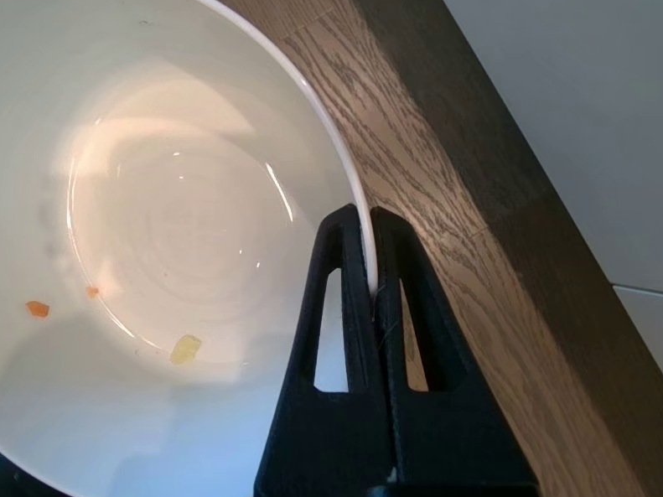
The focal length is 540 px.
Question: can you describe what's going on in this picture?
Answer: a black two-fingered gripper is holding the rim of a big white bowl over a brown wood-grain surface. the bowl is mostly empty, with just a few small orange and yellowish bits in it. there's a plain pale grey surface off to the upper right.

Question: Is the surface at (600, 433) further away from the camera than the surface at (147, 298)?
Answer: Yes

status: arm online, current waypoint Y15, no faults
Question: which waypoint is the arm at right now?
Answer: the arm is at waypoint Y15.

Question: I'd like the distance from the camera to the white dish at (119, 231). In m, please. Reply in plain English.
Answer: Along the camera's viewing axis, the white dish at (119, 231) is 0.175 metres out.

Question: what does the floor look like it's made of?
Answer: it looks like wood, with a visible brown grain.

